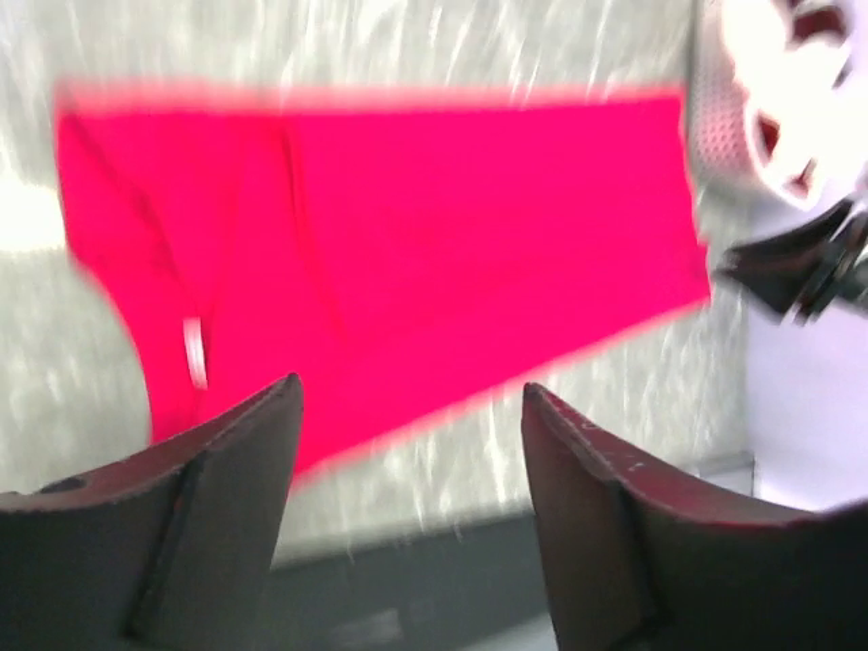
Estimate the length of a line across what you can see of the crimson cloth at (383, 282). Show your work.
True size ~ 25.1 cm
Edge pixels: (382, 106), (384, 431)
Apparent size = sqrt((384 - 382)**2 + (431 - 106)**2) = 325 px
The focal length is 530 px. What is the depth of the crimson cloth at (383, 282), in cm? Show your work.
Depth = focal length * true size / apparent size = 530 * 25.1 / 325 = 40.9 cm
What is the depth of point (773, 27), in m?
0.578
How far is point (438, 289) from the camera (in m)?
0.437
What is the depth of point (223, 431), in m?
0.102
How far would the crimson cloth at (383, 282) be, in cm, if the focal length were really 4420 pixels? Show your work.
Depth = focal length * true size / apparent size = 4420 * 25.1 / 325 = 341.4 cm
